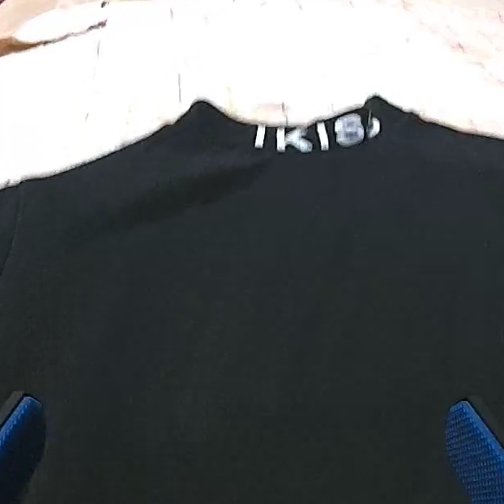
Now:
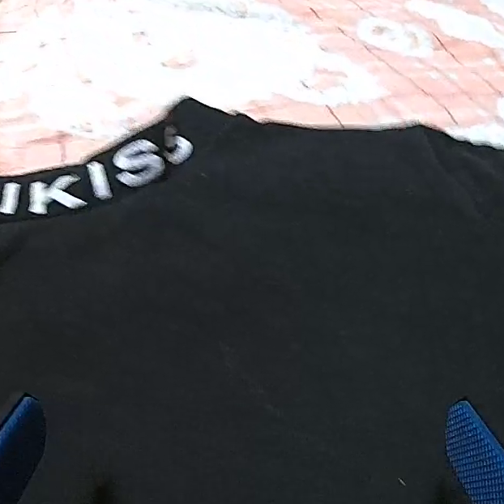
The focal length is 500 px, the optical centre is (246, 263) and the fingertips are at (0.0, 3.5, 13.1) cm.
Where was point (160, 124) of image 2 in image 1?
[362, 108]
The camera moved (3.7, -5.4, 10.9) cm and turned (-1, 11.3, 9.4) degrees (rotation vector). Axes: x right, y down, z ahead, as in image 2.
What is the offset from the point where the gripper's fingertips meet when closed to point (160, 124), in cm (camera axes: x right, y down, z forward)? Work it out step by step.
Same point in image 1: (362, 108)
Lens distortion: too large to triangulate
Depth by eye ≈ 23.1 cm
Right of the camera ≈ -4.2 cm
Down from the camera ≈ -6.7 cm
From the fingertips = (right, down, depth) - fingertips = (-4.2, -6.7, 23.1) - (0.0, 3.5, 13.1) = (-4.2, -10.2, 10.0) cm
Between the fingers? no
